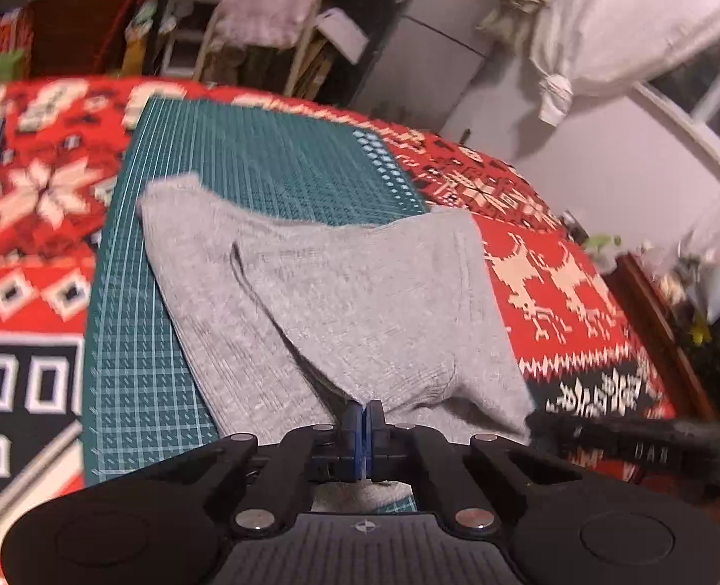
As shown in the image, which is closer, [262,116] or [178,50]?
[262,116]

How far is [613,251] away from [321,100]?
4.656 ft

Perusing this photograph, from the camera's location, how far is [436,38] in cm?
132.0

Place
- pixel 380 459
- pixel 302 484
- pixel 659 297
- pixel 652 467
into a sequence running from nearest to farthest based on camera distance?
pixel 302 484 < pixel 380 459 < pixel 652 467 < pixel 659 297

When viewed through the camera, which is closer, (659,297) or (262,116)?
(262,116)

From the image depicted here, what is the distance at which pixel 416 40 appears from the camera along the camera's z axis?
1.313 meters

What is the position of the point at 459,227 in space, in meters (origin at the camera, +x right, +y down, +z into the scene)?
(0.092, -0.061, 0.334)

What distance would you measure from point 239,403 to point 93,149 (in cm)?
25.9

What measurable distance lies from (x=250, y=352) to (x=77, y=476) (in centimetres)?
10.6

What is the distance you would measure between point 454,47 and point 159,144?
1.580 metres

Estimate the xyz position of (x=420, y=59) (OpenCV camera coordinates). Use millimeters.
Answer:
(255, -1030, 1395)

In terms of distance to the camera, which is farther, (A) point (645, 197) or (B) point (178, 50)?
(B) point (178, 50)

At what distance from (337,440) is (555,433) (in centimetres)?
17.7

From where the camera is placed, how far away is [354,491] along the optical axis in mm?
157

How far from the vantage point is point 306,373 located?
18.0 centimetres

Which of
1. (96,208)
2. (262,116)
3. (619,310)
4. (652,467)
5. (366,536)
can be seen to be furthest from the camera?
(619,310)

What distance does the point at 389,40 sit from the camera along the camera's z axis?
1.294m

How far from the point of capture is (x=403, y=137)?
49.5cm

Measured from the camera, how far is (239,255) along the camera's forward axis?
0.206m

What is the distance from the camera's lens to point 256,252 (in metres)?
0.212

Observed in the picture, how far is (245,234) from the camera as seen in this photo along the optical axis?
0.218 metres

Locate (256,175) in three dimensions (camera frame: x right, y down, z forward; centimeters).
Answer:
(-8.7, -10.0, 29.6)

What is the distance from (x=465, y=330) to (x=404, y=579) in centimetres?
21.9
